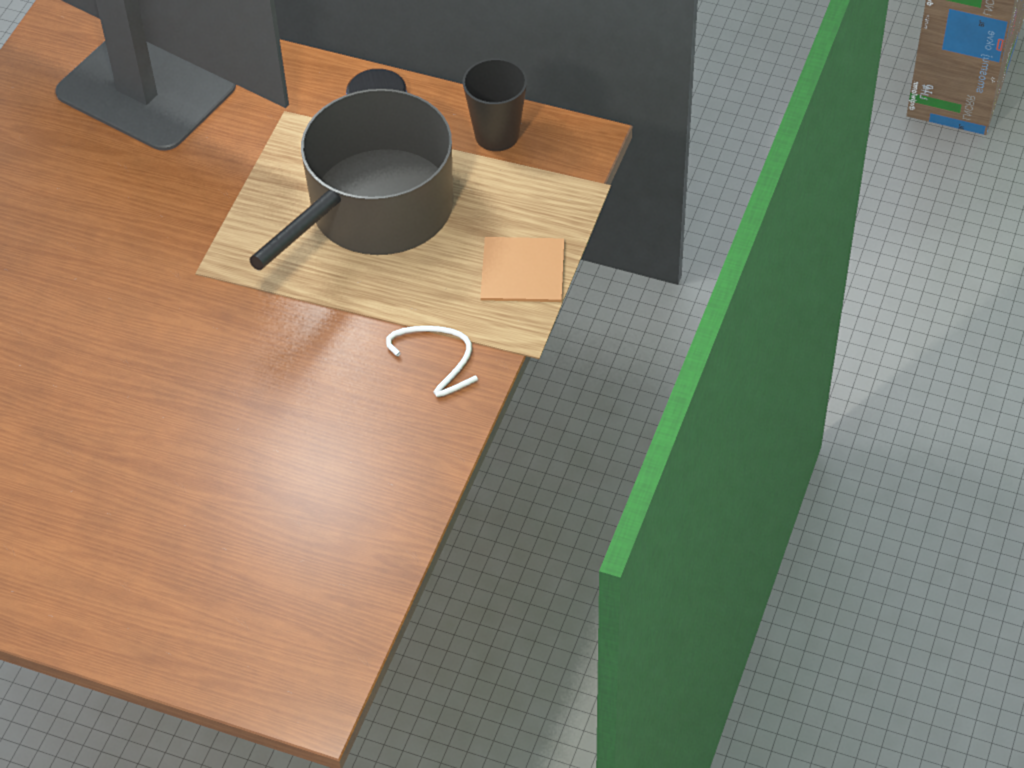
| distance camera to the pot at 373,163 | 3.0 m |
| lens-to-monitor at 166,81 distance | 3.1 m |
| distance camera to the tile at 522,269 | 2.9 m |
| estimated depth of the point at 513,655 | 3.3 m |
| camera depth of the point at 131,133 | 3.1 m |
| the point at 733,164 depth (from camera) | 3.9 m |
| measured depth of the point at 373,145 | 3.0 m |
